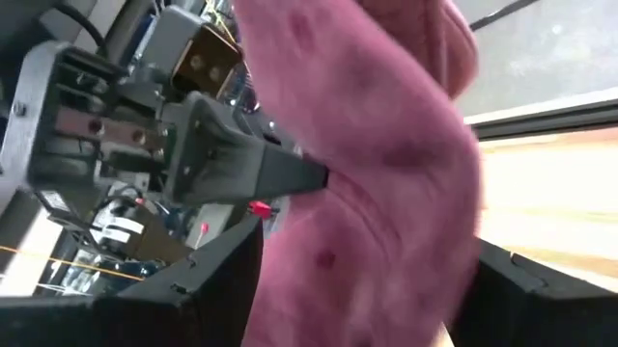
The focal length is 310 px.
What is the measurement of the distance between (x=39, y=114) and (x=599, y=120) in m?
0.423

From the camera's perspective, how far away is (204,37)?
200 millimetres

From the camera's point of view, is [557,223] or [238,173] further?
[557,223]

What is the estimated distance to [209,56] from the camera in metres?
0.209

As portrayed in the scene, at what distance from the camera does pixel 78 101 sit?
0.136m

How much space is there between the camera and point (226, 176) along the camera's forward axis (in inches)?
6.63

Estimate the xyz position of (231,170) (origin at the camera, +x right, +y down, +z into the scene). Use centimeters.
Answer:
(-4.5, -0.2, 16.8)

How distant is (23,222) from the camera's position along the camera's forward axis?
9.620ft

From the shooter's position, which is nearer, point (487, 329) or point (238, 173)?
point (487, 329)

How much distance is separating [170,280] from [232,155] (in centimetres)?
11.3

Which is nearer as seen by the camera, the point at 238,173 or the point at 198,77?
the point at 238,173

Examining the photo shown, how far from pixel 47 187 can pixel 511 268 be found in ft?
0.540

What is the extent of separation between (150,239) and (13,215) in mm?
3543

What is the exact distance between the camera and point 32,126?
4.49 inches

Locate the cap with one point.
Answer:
(387, 193)

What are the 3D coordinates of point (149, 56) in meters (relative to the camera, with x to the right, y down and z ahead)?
(-0.107, -0.076, 0.200)

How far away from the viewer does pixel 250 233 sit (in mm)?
87

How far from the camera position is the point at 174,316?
50 millimetres
